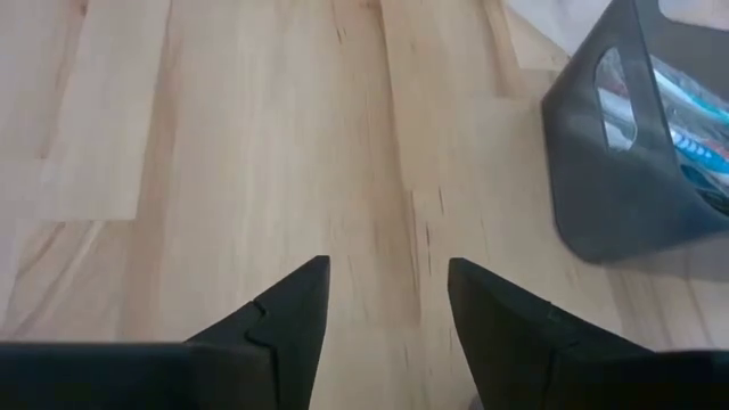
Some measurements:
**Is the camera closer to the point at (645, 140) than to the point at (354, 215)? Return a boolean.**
True

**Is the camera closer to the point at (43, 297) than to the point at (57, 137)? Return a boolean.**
True

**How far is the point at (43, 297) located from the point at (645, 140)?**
26.6 centimetres.

